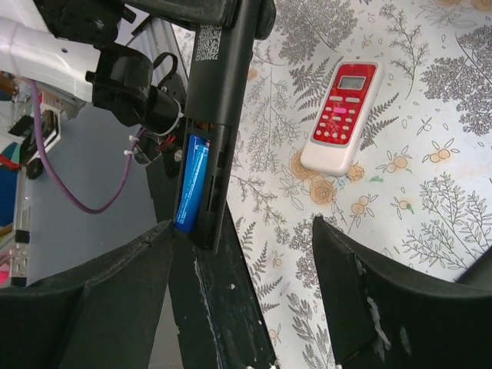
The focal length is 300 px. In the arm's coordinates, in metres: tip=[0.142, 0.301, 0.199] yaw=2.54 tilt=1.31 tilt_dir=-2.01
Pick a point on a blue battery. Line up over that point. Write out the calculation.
Blue battery: pixel (192, 181)
Going straight down, the gripper lands at: (243, 226)
Offset right in the picture: about -0.010 m
Offset up in the picture: about 0.016 m
Picture right, in the arm's axes = (cos(yaw), sin(yaw)) = (cos(2.54), sin(2.54)) = (-0.824, 0.566)
Picture up, in the arm's axes = (-sin(yaw), cos(yaw)) = (-0.566, -0.824)
Move = offset right * picture right + offset up * picture up = -0.010 * (-0.824, 0.566) + 0.016 * (-0.566, -0.824) = (-0.001, -0.019) m
Goal = tip + move = (0.142, 0.301) + (-0.001, -0.019) = (0.141, 0.282) m
Length of the move = sqrt((-0.001)^2 + (-0.019)^2) = 0.019 m
Lined up before moving (within 0.02 m)? 0.019 < 0.02, so yes
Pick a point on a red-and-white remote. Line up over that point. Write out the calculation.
Red-and-white remote: pixel (342, 115)
Going straight down, the gripper lands at: (243, 226)
Offset right in the picture: about 0.024 m
Offset up in the picture: about 0.155 m
Picture right, in the arm's axes = (cos(yaw), sin(yaw)) = (cos(2.54), sin(2.54)) = (-0.824, 0.566)
Picture up, in the arm's axes = (-sin(yaw), cos(yaw)) = (-0.566, -0.824)
Move = offset right * picture right + offset up * picture up = 0.024 * (-0.824, 0.566) + 0.155 * (-0.566, -0.824) = (-0.108, -0.114) m
Goal = tip + move = (0.142, 0.301) + (-0.108, -0.114) = (0.034, 0.187) m
Length of the move = sqrt((-0.108)^2 + (-0.114)^2) = 0.157 m
Lined up before moving (within 0.02 m)? 0.157 >= 0.02, so no
